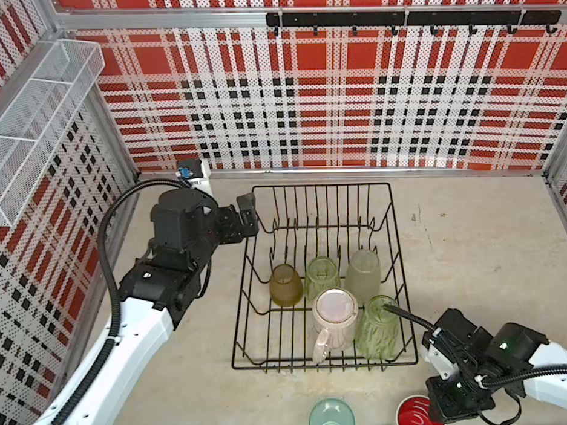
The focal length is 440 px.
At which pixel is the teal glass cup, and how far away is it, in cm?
(331, 422), 81.6 cm
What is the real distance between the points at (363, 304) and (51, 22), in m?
0.84
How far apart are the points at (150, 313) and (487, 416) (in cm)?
51.4
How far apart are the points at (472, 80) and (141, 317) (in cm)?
91.7
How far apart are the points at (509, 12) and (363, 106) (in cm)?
38.8
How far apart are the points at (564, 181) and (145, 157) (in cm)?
116.3
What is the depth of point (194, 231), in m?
0.59
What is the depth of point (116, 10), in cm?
91.0
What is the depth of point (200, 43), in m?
0.98
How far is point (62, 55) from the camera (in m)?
0.91
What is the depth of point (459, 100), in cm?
111.7
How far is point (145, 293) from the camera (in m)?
0.54
